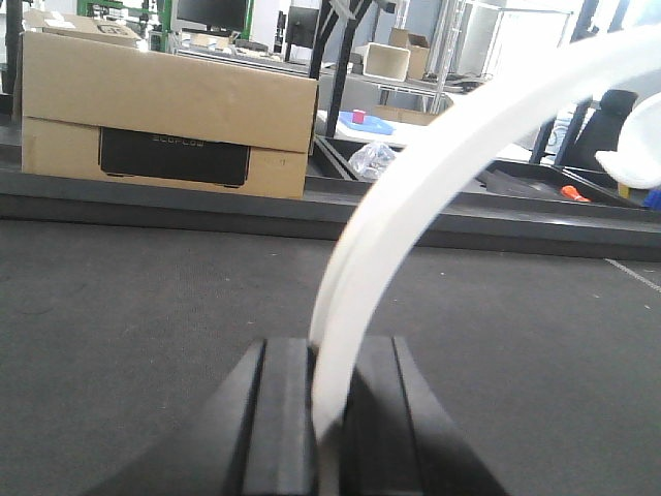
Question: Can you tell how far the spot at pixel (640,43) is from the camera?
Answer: 3.4 inches

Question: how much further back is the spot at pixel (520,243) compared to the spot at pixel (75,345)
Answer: 20.1 inches

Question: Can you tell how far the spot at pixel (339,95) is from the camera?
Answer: 73.5 inches

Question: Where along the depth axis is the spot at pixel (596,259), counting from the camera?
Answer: 45.3 inches

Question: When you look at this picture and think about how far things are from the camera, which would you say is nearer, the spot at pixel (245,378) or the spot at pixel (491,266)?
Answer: The spot at pixel (245,378)

